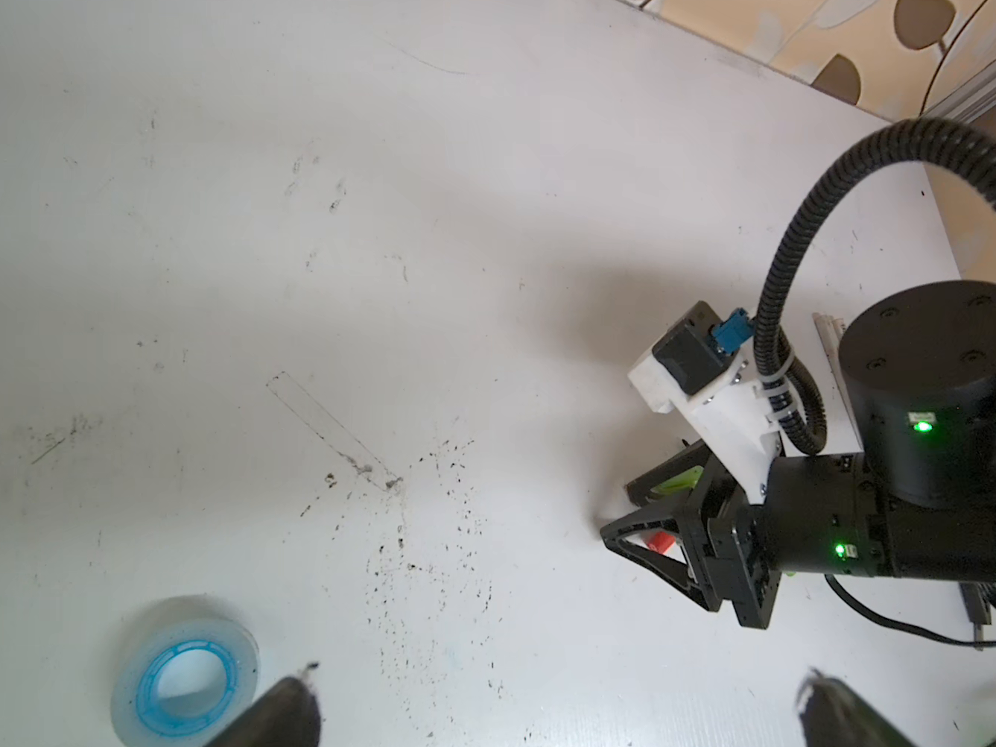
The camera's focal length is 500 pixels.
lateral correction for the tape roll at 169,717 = left
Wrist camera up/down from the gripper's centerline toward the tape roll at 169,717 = down
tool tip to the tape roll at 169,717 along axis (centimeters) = 8.0
